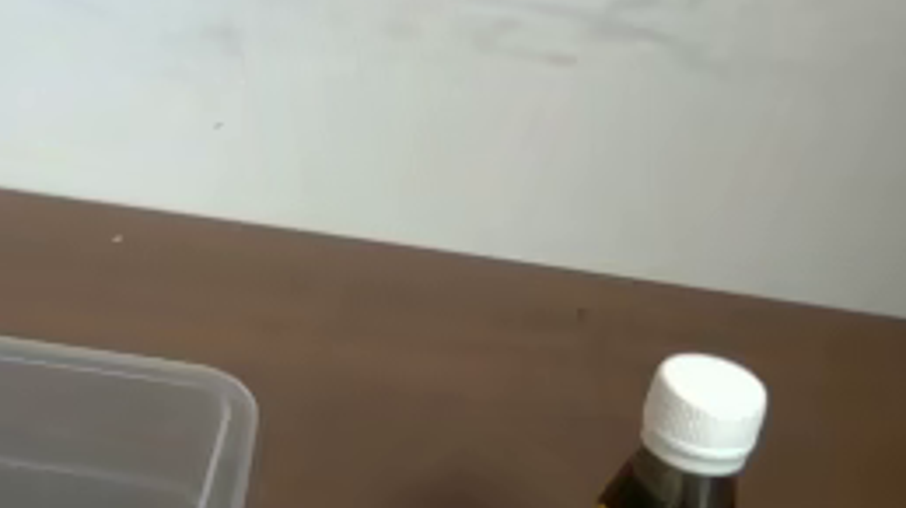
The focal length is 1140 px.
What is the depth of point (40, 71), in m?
0.587
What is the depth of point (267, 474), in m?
0.426
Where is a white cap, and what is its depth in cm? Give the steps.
Position in the image: (711, 397)
Opposite edges: (686, 467), (722, 357)
Size in pixels = √((722 − 686)² + (467 − 357)²) = 116 px
Physical size ≈ 3.1 cm
Distance from the camera = focal length × physical size ÷ size in pixels = 1140 × 3.1 ÷ 116 = 30.5 cm
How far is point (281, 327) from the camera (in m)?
0.535
